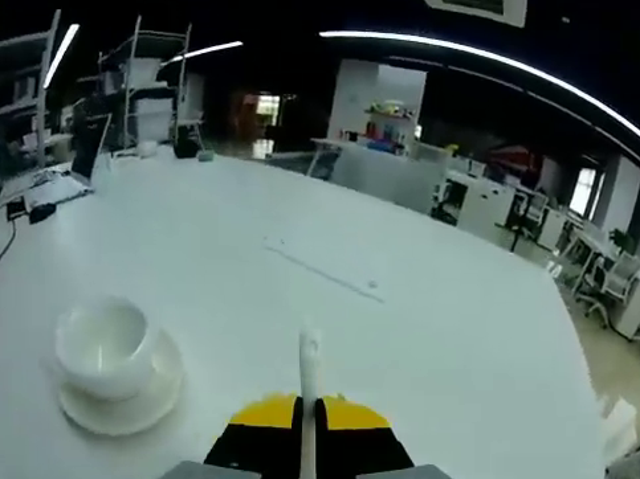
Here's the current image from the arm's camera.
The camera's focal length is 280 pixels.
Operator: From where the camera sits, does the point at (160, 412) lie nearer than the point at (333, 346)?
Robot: yes
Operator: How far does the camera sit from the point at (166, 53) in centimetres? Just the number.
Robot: 234.4
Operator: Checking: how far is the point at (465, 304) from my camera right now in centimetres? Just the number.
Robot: 45.0
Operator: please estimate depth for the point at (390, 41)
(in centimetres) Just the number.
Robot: 370.9
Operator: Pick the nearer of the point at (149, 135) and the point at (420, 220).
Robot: point at (420, 220)
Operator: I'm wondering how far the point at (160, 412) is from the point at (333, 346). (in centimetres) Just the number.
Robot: 21.0
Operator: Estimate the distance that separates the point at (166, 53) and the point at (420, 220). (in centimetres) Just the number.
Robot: 331.4
